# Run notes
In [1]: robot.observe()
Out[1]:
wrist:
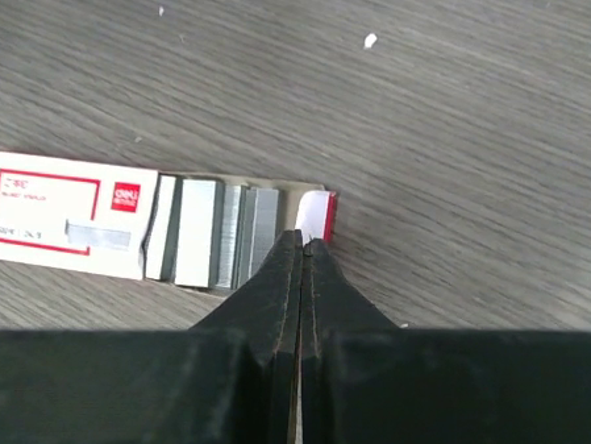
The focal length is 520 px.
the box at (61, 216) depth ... 0.183 metres
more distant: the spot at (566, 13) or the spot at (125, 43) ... the spot at (125, 43)
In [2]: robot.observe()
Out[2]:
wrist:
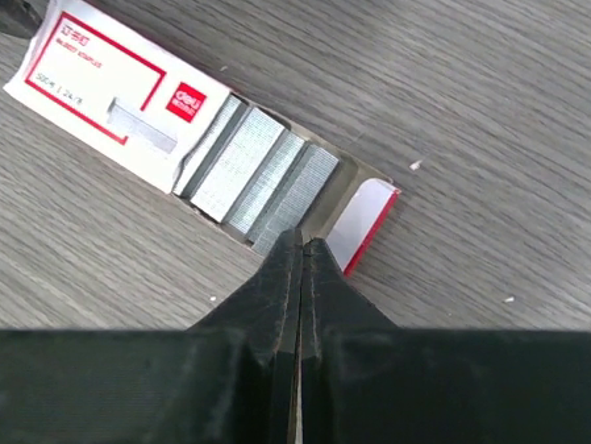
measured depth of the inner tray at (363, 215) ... 0.156 metres
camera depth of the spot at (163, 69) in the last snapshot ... 0.158 metres
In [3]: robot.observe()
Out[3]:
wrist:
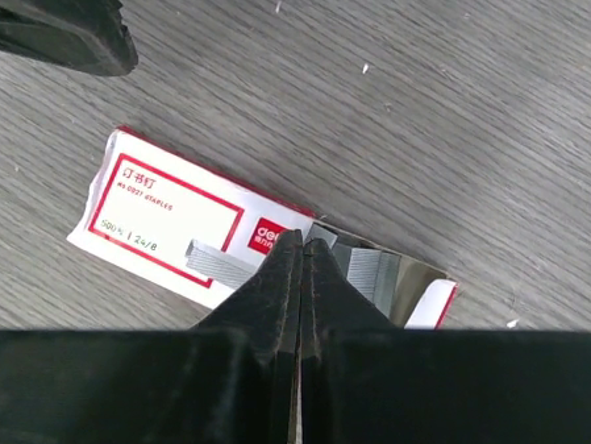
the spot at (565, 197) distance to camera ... 0.161 metres
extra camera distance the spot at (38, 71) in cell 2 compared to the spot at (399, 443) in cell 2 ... 0.134 metres
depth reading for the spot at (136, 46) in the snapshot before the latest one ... 0.160 metres
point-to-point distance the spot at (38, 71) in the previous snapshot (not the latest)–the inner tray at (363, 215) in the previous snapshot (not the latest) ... 0.114 metres
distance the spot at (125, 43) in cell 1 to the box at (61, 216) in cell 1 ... 0.069 metres
